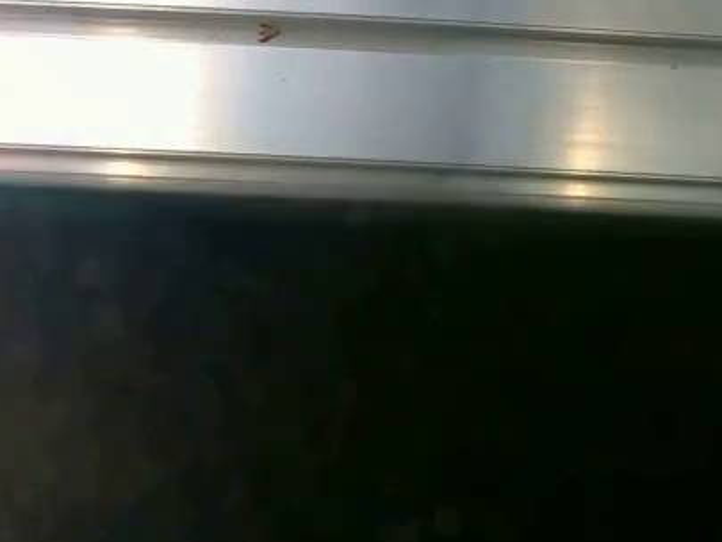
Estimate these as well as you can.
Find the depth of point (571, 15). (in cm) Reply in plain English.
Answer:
From the viewpoint of this photo, point (571, 15) is 19.9 centimeters away.
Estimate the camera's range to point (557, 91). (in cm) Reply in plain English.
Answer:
Point (557, 91) lies at roughly 19.9 centimeters from the camera.
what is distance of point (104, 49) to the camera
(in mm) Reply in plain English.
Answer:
Point (104, 49) has a depth from the camera of 191 millimeters.
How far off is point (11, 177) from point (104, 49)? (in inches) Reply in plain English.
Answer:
The distance separating point (104, 49) and point (11, 177) is roughly 1.7 inches.
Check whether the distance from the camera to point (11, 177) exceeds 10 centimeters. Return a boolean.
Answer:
True
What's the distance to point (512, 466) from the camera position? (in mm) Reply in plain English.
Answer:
The depth of point (512, 466) is 165 millimeters.
